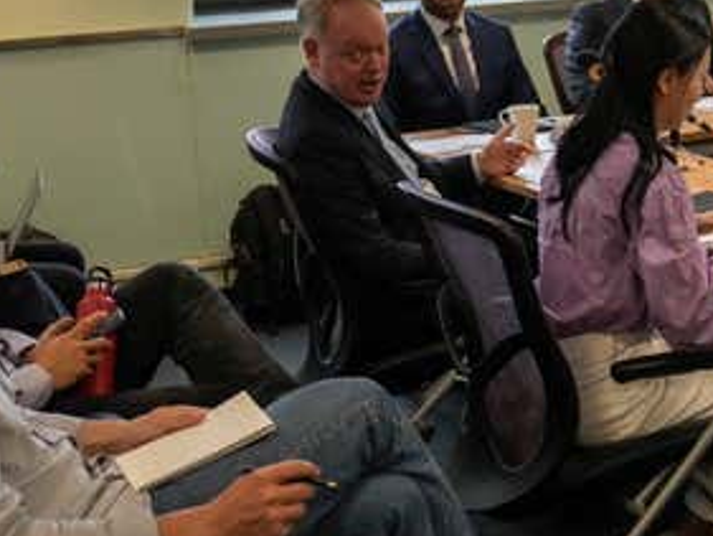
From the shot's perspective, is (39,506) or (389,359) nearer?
(39,506)

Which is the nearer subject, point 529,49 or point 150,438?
point 150,438

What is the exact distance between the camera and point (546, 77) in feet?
19.0

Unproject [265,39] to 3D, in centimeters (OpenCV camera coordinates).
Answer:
(-34, -87, 519)

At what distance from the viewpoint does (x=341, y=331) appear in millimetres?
3010

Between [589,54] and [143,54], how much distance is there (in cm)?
167

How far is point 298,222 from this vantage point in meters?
2.94

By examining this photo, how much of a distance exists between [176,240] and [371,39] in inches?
89.5

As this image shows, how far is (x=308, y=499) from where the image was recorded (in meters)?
1.76

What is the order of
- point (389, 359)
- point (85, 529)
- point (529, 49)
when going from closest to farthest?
point (85, 529), point (389, 359), point (529, 49)

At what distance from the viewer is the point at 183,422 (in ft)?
6.86

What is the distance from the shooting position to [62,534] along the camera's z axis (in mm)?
1660

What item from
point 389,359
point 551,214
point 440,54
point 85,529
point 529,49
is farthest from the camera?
point 529,49

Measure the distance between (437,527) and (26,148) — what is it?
3368mm

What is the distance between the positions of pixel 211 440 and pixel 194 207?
11.0 feet

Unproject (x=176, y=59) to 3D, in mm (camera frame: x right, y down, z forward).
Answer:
(-664, -774, 5115)

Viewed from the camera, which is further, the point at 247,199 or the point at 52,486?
the point at 247,199

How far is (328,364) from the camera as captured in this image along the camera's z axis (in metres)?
3.04

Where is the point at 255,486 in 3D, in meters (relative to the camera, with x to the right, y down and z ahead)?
(-0.12, 0.27, 1.73)

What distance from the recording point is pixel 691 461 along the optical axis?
2.32 meters

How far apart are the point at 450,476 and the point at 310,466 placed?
2.54 ft

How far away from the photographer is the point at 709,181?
10.8ft

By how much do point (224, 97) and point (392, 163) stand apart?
218 centimetres
